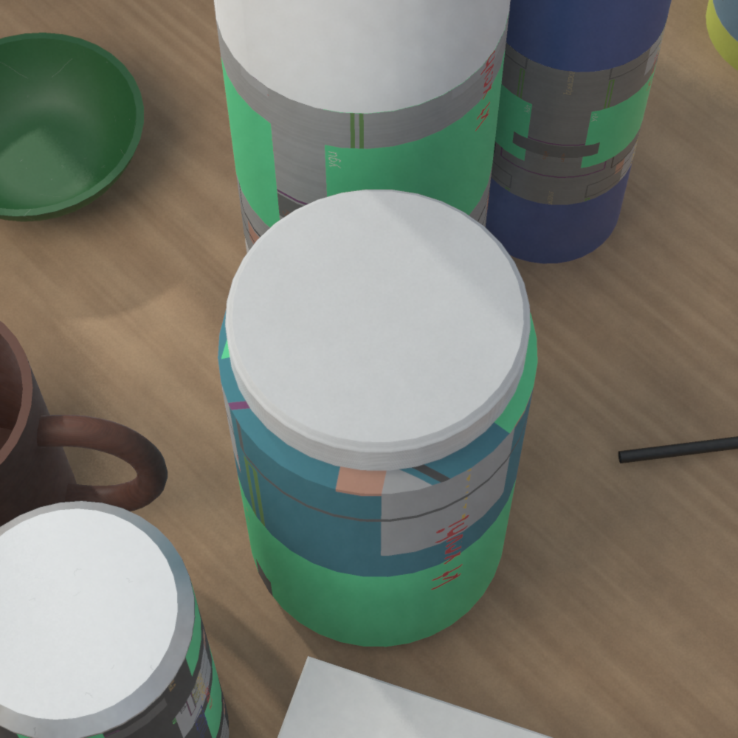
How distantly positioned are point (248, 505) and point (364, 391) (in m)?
0.092

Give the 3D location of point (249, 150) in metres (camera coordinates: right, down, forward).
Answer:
(-0.038, -0.069, 0.497)

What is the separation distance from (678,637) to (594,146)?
170 millimetres

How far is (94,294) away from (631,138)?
0.209 metres

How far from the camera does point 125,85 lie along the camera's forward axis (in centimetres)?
62.0

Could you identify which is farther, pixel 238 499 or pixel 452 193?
pixel 238 499

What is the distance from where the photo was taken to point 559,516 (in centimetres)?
55.9

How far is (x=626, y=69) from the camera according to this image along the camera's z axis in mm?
513

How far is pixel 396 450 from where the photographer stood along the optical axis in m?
0.405

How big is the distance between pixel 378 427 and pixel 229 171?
0.249 m

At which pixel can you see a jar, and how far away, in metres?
[377,410], 0.409 metres

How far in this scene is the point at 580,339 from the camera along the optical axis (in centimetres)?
59.3

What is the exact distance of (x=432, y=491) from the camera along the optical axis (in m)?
0.425

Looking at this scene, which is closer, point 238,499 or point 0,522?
point 0,522

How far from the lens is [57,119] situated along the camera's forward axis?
0.638 metres

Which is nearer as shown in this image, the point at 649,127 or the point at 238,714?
the point at 238,714

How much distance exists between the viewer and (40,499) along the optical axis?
0.508m

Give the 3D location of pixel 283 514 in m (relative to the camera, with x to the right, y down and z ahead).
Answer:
(-0.025, 0.042, 0.455)
